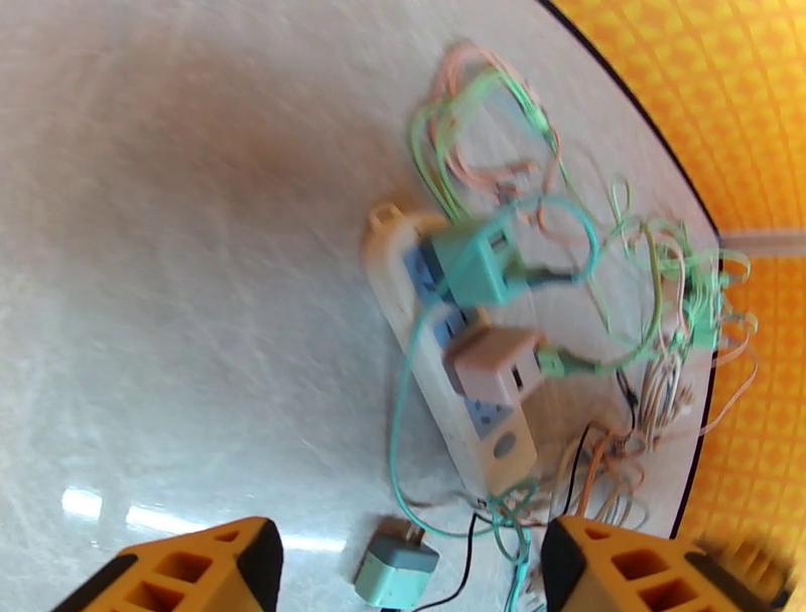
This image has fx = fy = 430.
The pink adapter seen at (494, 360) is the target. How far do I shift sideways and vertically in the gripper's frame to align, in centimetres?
Right: 4.1 centimetres, down: 2.6 centimetres.
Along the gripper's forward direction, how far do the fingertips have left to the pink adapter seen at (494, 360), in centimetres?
11.3 centimetres.
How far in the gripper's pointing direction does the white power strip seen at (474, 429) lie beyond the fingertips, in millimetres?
132 millimetres.
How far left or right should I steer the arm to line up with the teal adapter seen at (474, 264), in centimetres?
Right: 3.0 centimetres.
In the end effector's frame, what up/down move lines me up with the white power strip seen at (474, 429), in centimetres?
Down: 8.6 centimetres.
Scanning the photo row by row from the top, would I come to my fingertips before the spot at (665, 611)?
Yes.
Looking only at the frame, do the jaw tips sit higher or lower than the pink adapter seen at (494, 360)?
Lower.
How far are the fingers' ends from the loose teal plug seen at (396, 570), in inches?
6.5 inches.
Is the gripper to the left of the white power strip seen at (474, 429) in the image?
Yes.
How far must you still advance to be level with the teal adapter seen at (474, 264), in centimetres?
12.6 centimetres.
